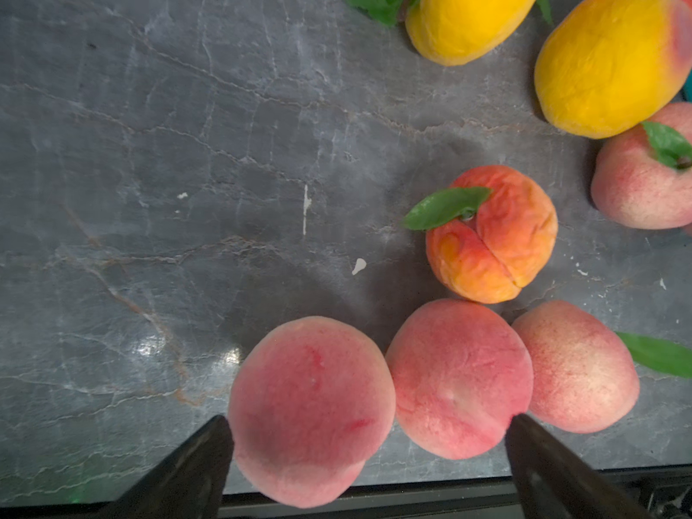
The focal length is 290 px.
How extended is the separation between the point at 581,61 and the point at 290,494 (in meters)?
0.248

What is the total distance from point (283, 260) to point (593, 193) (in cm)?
23.9

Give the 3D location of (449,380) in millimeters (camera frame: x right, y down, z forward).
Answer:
(47, 51, 128)

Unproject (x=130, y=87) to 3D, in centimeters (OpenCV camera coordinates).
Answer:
(-9.6, -7.2, 13.9)

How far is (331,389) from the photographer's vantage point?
0.353ft

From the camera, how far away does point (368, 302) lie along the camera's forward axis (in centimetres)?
18.2

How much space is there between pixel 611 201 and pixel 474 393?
18.0 cm

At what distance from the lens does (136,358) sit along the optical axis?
0.151 meters

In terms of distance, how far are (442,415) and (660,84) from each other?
0.203 meters

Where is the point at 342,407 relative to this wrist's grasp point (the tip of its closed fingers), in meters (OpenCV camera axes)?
(-0.008, -0.001, 0.012)

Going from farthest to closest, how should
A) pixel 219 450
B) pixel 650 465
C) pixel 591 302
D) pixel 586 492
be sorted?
1. pixel 650 465
2. pixel 591 302
3. pixel 219 450
4. pixel 586 492

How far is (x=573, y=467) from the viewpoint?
6.4 cm

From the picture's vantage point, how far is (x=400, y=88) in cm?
17.3

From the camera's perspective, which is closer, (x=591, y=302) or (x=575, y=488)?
(x=575, y=488)

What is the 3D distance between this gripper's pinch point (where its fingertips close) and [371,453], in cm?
2.5

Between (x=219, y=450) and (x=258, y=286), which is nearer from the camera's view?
(x=219, y=450)

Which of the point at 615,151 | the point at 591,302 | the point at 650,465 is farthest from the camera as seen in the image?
the point at 650,465

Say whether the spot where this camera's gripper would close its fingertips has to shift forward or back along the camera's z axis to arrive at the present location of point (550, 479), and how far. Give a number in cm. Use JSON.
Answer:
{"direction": "back", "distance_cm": 2.6}

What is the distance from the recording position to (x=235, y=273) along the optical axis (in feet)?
0.522

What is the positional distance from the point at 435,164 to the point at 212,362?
0.563 ft

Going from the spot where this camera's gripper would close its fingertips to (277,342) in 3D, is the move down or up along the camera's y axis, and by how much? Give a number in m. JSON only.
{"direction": "up", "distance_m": 0.020}

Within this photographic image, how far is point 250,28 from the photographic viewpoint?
14.9 centimetres

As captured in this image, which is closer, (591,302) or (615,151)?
(615,151)

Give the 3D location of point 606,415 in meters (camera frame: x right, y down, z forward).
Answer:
(0.149, 0.084, 0.154)

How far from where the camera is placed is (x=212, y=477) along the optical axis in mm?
86

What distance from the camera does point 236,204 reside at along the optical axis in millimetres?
156

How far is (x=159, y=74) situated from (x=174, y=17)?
0.025 meters
